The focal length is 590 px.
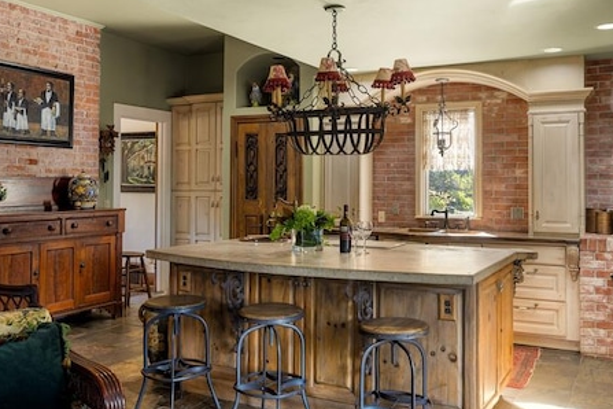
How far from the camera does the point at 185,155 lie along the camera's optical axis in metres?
7.42

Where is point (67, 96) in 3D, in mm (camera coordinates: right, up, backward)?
(-2414, 1091, -5972)

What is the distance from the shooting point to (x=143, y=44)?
23.3 ft

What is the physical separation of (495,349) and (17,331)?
2617 millimetres

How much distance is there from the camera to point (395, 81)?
3542mm

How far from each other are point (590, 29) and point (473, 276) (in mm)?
2487

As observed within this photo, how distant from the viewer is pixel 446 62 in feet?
17.9

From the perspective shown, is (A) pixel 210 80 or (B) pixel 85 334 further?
(A) pixel 210 80

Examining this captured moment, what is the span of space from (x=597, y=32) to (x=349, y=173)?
2.63 m

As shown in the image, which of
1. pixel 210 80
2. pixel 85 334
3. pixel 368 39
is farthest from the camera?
pixel 210 80

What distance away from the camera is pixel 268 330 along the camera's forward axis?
3.58m

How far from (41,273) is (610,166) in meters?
5.24

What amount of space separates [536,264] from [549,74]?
5.54ft

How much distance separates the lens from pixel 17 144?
18.1 ft

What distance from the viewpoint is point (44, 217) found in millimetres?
5256

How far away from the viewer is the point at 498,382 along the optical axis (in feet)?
12.0

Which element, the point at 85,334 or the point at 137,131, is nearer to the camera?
the point at 85,334

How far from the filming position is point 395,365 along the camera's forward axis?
3.33 metres

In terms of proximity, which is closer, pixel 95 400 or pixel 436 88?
pixel 95 400

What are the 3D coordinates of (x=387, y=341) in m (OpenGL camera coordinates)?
(0.40, -0.67, -2.91)

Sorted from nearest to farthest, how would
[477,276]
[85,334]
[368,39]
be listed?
[477,276], [368,39], [85,334]

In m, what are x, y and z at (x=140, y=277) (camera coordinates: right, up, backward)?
(-2.21, -0.97, -7.88)

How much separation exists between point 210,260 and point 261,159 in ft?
10.1
